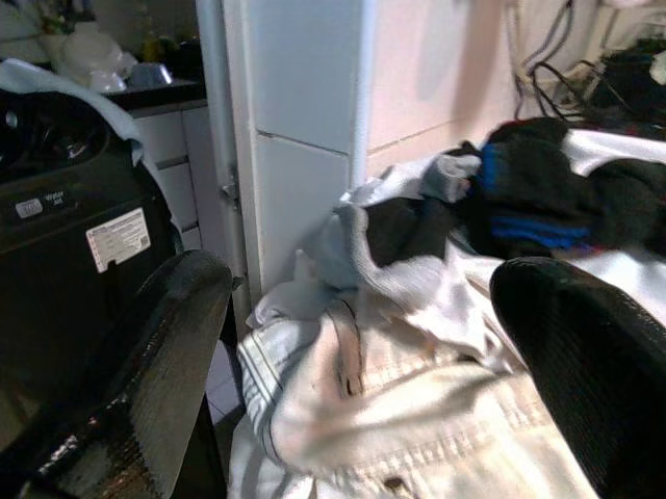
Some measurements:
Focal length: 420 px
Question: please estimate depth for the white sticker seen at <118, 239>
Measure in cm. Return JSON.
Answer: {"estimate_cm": 44.1}

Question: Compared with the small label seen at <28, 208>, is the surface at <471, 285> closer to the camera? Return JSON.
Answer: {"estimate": true}

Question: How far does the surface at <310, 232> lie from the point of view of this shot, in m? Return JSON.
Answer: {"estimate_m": 0.449}

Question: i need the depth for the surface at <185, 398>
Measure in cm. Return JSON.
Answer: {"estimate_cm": 7.6}

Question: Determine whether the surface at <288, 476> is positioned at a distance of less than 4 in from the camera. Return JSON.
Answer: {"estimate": false}

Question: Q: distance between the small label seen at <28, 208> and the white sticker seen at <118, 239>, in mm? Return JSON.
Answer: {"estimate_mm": 88}

